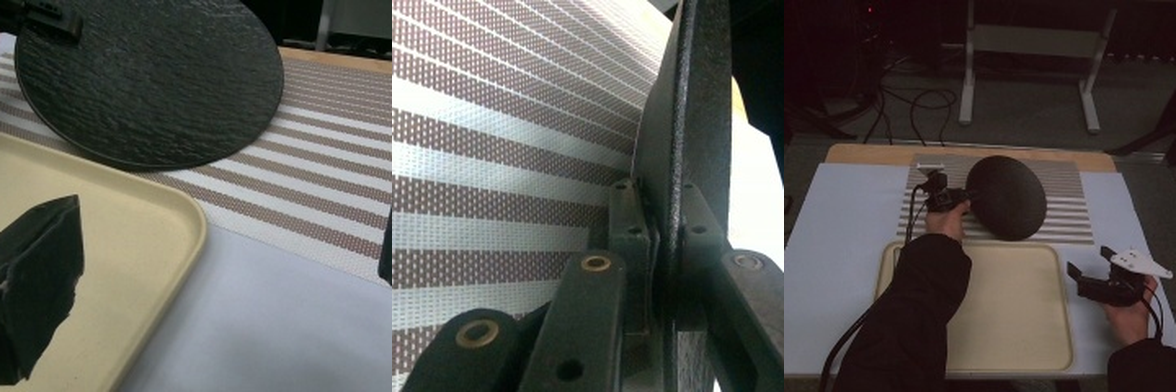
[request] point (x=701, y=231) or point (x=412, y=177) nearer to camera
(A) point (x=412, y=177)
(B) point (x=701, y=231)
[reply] B
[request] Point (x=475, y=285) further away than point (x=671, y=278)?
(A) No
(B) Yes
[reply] B
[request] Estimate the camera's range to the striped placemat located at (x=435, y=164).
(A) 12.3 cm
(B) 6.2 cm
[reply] A
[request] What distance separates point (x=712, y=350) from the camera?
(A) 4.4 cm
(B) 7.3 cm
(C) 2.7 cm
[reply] B
